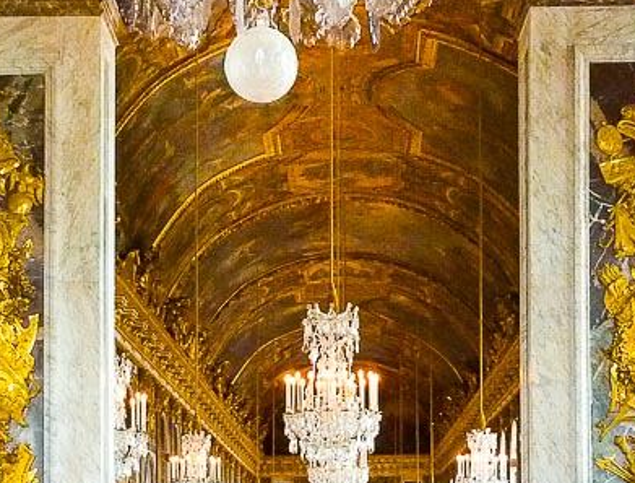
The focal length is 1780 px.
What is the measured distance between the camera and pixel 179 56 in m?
17.0

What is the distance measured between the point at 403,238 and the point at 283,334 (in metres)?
12.1

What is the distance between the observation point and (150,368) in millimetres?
24521

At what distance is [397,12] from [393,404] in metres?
44.1

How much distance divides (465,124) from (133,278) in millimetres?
4638

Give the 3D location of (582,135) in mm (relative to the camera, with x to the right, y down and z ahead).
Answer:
(1443, -575, 9777)

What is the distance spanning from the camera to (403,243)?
30.1 m

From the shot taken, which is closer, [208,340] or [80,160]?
[80,160]

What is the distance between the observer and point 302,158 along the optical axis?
2354cm

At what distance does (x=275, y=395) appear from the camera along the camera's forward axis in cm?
5108

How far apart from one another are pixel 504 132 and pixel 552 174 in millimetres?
10473

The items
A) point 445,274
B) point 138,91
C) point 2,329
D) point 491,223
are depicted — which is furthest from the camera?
point 445,274

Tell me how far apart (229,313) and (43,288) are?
24438 millimetres

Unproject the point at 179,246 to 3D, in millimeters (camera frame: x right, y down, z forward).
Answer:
(-1959, 69, 25161)

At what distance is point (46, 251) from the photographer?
31.6 feet

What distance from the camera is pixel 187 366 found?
29.2 metres

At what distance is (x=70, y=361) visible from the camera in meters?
9.58

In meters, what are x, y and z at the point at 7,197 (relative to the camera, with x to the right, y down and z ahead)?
(-1.70, -0.24, 9.66)

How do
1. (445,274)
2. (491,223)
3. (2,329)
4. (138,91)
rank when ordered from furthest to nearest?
(445,274), (491,223), (138,91), (2,329)

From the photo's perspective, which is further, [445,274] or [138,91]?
[445,274]

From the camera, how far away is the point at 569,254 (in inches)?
384

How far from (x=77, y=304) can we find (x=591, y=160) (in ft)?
9.59

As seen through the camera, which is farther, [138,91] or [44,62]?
[138,91]
